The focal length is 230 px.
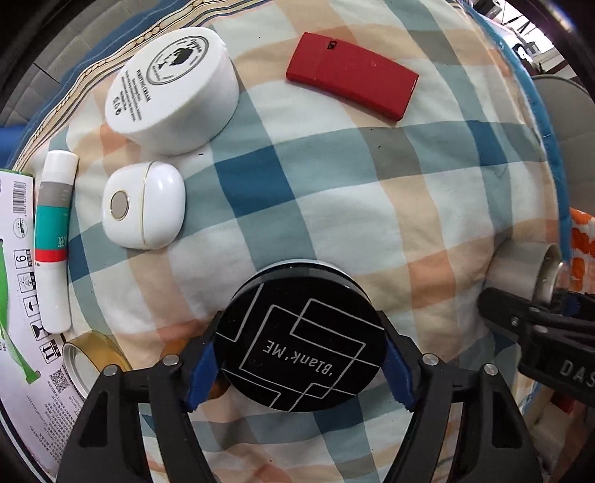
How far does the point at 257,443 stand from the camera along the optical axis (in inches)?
4.65

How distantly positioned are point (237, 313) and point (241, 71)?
126mm

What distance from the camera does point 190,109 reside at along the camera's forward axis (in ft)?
0.248

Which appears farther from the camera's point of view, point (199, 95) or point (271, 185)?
point (271, 185)

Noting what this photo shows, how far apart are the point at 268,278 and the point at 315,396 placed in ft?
0.205

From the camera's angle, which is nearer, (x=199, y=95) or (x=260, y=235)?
(x=199, y=95)

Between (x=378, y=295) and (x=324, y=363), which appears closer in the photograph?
(x=324, y=363)

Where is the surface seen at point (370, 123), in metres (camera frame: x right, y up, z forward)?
(0.037, 0.068, 0.102)

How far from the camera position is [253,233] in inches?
4.24

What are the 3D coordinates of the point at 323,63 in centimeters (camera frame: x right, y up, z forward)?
(1.3, 10.3, 9.2)

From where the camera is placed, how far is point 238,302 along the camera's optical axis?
85 millimetres

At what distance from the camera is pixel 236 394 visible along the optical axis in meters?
0.115

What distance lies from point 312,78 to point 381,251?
0.099 metres

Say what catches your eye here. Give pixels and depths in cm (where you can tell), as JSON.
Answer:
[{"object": "red flat box", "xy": [351, 75], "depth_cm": 9.3}, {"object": "tube", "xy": [53, 241]}, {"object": "white case", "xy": [142, 207], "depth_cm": 9.0}, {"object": "checked quilt", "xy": [334, 208], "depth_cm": 10.7}, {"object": "white jar", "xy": [173, 87], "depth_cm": 6.9}]

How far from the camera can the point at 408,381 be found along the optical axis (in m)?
0.064

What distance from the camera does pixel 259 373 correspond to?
9.1 cm

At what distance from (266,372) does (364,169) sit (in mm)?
106

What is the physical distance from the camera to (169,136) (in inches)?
3.36
